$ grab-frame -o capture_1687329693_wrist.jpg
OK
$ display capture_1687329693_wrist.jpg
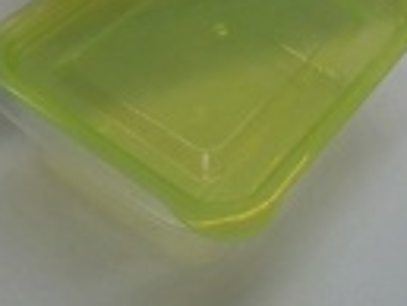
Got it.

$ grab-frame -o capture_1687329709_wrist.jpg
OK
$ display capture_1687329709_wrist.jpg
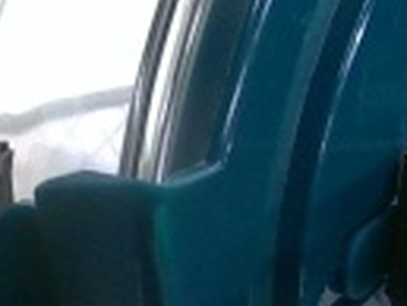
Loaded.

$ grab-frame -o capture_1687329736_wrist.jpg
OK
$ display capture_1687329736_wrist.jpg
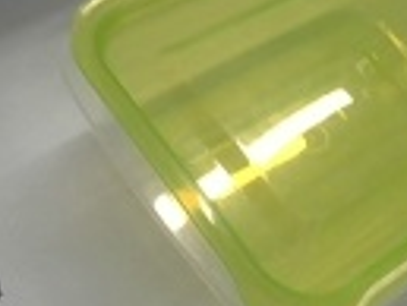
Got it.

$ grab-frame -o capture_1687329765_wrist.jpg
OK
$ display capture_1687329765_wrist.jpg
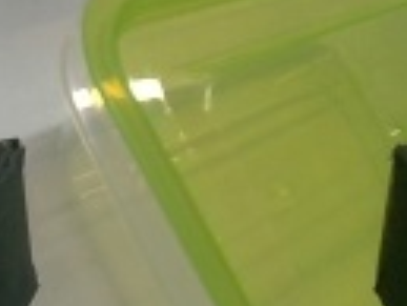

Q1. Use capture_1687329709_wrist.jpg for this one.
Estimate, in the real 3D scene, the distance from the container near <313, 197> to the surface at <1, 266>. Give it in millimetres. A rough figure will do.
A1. 43

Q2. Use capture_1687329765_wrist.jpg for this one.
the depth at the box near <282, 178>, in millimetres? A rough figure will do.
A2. 201

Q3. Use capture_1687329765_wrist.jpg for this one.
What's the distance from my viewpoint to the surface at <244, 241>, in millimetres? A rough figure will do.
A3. 185

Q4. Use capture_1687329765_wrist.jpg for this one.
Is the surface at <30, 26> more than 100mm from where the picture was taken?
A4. Yep.

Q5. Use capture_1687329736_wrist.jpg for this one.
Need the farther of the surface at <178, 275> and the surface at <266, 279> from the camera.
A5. surface at <178, 275>

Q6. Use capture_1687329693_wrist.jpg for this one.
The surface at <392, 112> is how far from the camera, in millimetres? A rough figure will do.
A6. 307

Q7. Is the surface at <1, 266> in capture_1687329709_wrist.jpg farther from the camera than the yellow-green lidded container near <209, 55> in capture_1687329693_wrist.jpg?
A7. Nope.

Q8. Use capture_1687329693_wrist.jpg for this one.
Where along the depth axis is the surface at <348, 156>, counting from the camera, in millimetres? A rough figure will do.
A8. 286

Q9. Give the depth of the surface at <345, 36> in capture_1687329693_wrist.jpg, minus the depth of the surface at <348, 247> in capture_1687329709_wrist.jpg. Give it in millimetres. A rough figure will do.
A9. 157

